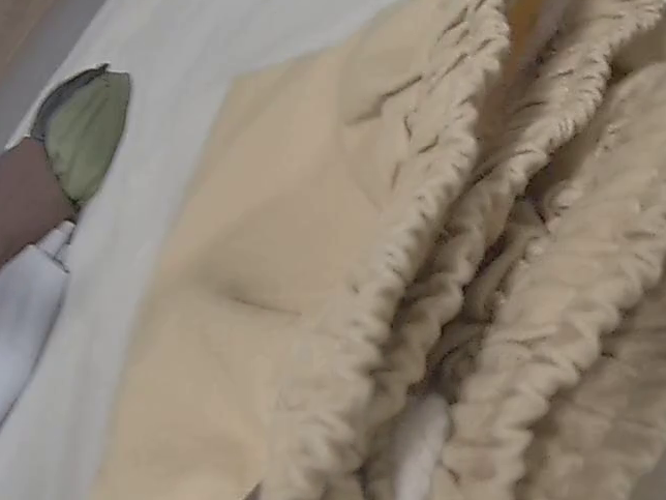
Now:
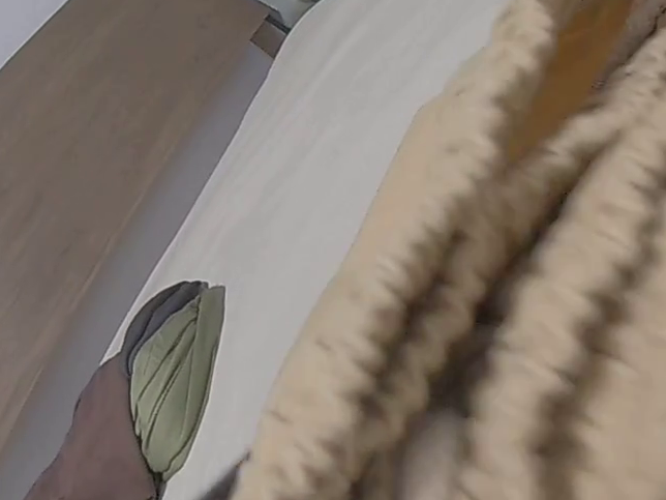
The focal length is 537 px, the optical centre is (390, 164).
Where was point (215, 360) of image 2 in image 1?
[126, 113]
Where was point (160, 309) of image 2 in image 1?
[70, 87]
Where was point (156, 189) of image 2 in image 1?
[36, 34]
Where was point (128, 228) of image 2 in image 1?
[9, 67]
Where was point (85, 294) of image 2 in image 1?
out of view
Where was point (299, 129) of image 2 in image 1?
out of view
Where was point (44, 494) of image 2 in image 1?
out of view
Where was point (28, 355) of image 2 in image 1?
out of view
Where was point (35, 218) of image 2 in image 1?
out of view
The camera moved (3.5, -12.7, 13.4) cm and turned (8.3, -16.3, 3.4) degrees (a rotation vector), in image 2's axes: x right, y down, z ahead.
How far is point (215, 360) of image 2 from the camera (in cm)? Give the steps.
In image 1: (126, 113)
Lens distortion: too large to triangulate
Depth by eye ≈ 42.6 cm
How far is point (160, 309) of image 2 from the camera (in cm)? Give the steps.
In image 1: (70, 87)
Lens distortion: too large to triangulate
Depth by eye ≈ 50.0 cm
